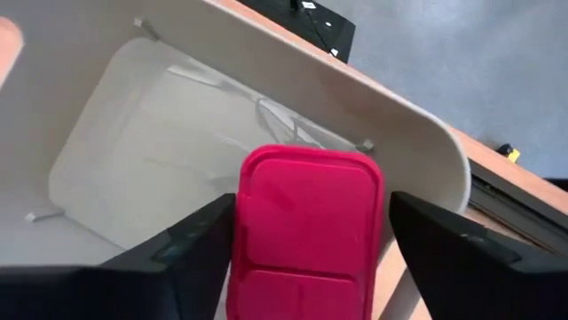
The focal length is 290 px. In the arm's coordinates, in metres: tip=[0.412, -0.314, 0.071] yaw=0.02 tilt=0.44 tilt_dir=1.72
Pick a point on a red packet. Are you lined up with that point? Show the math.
Red packet: pixel (307, 233)
Spot straight below the gripper: (312, 210)
Gap right in the picture ≈ -0.002 m
Gap up in the picture ≈ -0.005 m
Picture right, in the arm's axes = (cos(yaw), sin(yaw)) = (cos(0.02), sin(0.02)) = (1.000, 0.020)
Picture up, in the arm's axes = (-sin(yaw), cos(yaw)) = (-0.020, 1.000)
Move = gap right × picture right + gap up × picture up = -0.002 × (1.000, 0.020) + (-0.005) × (-0.020, 1.000) = (-0.002, -0.005) m
Target = tip + move = (0.412, -0.314) + (-0.002, -0.005) = (0.410, -0.319) m
Distance to move = √((-0.002)² + (-0.005)²) = 0.005 m
Lined up (within 0.02 m)? 0.005 < 0.02, so yes
